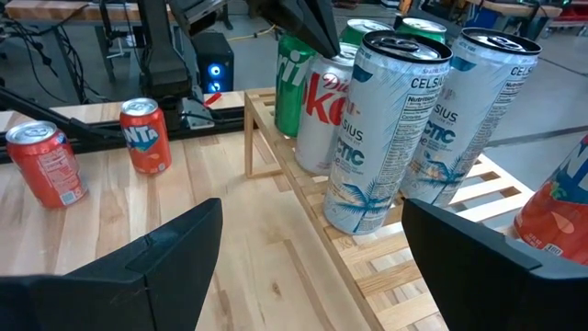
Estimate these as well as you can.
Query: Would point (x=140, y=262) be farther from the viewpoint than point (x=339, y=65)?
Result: nope
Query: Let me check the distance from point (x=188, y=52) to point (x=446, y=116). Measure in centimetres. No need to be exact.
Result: 159 centimeters
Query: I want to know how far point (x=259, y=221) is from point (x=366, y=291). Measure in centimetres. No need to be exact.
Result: 27 centimeters
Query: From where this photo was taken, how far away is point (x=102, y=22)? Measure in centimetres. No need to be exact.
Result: 129 centimeters
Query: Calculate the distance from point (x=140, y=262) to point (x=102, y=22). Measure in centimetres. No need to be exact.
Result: 159 centimeters
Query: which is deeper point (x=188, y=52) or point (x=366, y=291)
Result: point (x=188, y=52)
